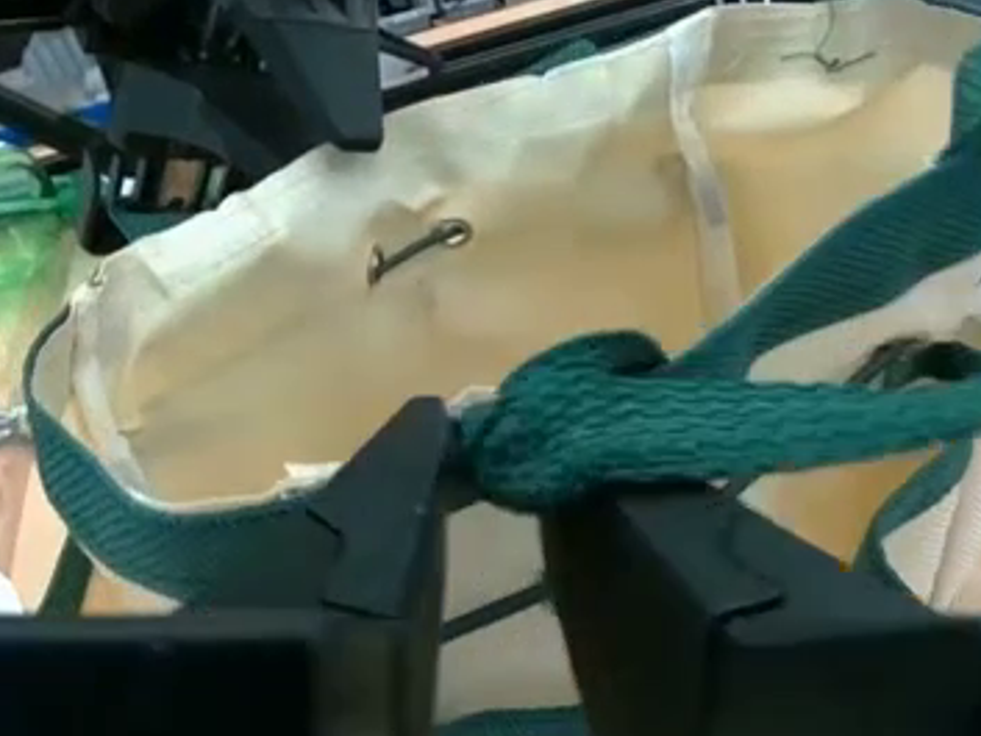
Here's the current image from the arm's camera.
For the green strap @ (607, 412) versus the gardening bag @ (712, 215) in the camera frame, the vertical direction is down.
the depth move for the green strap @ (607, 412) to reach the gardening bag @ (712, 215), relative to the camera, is farther
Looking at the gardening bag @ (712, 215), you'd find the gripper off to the left in this shot.
